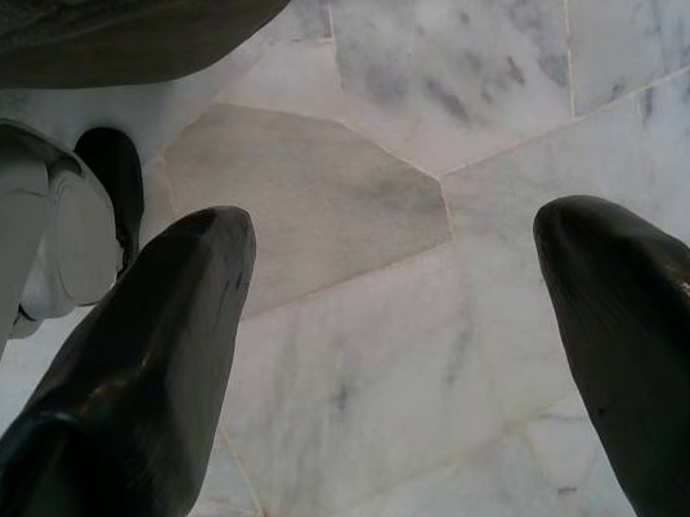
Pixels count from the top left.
depth order the point at (661, 242) vs the point at (307, 336) - farther - The point at (307, 336).
the point at (460, 387) camera depth - 74.0 centimeters.
the point at (410, 425) z distance from camera - 73.1 centimeters.
the point at (661, 242)–the point at (421, 358) distance - 65.5 centimeters.
closer to viewer the point at (543, 504) vs the point at (421, 358) - The point at (421, 358).
